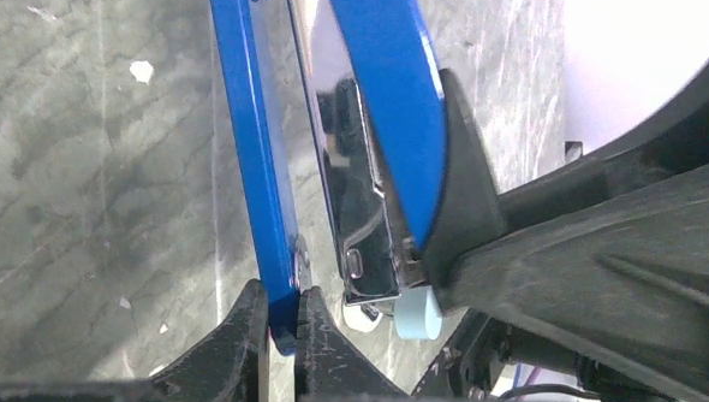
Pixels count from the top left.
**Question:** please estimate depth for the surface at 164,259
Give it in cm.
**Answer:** 16.0 cm

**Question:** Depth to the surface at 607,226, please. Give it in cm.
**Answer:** 12.9 cm

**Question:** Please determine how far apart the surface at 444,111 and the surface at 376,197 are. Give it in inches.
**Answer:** 1.1 in

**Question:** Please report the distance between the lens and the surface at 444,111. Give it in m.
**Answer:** 0.134 m

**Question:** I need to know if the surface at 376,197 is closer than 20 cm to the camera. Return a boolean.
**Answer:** true

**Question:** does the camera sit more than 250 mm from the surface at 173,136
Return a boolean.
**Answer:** false

